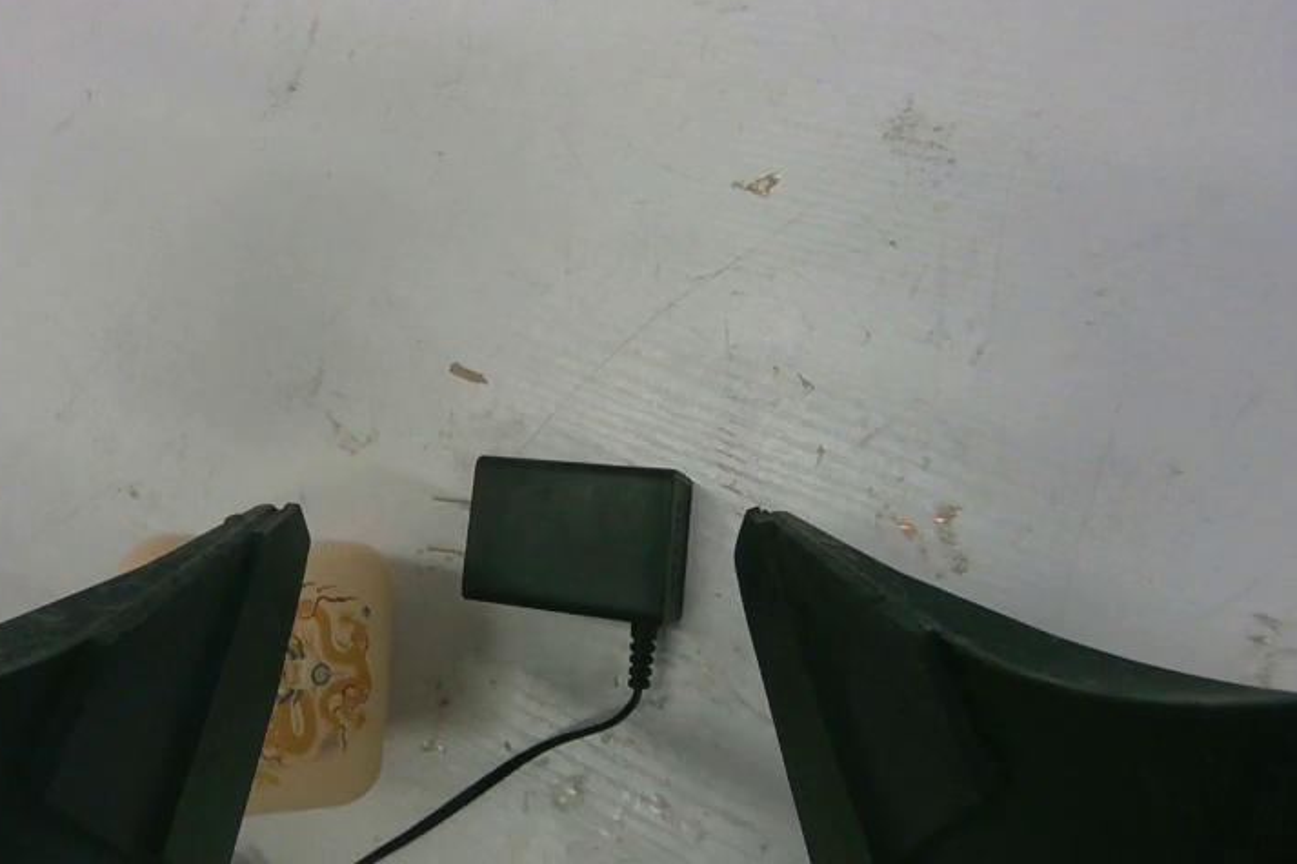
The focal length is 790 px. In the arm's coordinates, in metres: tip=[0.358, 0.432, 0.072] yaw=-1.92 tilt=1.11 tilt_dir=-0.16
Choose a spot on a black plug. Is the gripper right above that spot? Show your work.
Black plug: at (579, 539)
Spot straight below the gripper: (571, 534)
Offset right in the picture ≈ 0.002 m
Offset up in the picture ≈ -0.002 m
Picture right, in the arm's axes = (cos(yaw), sin(yaw)) = (cos(-1.92), sin(-1.92)) = (-0.342, -0.940)
Picture up, in the arm's axes = (-sin(yaw), cos(yaw)) = (0.940, -0.342)
Move = offset right · picture right + offset up · picture up = 0.002 · (-0.342, -0.940) + (-0.002) · (0.940, -0.342) = (-0.003, -0.001) m
New position = tip + move = (0.358, 0.432) + (-0.003, -0.001) = (0.355, 0.431) m
Distance to move = √((-0.003)² + (-0.001)²) = 0.003 m
Lined up (within 0.02 m)? 0.003 < 0.02, so yes
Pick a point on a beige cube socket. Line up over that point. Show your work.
Beige cube socket: at (317, 673)
Spot straight below the gripper: (571, 534)
Offset right in the picture ≈ -0.049 m
Offset up in the picture ≈ -0.030 m
Picture right, in the arm's axes = (cos(yaw), sin(yaw)) = (cos(-1.92), sin(-1.92)) = (-0.342, -0.940)
Picture up, in the arm's axes = (-sin(yaw), cos(yaw)) = (0.940, -0.342)
Move = offset right · picture right + offset up · picture up = -0.049 · (-0.342, -0.940) + (-0.030) · (0.940, -0.342) = (-0.011, 0.056) m
New position = tip + move = (0.358, 0.432) + (-0.011, 0.056) = (0.347, 0.488) m
Distance to move = √((-0.011)² + 0.056²) = 0.057 m
Already lined up (within 0.02 m)? 0.057 ≥ 0.02, so no
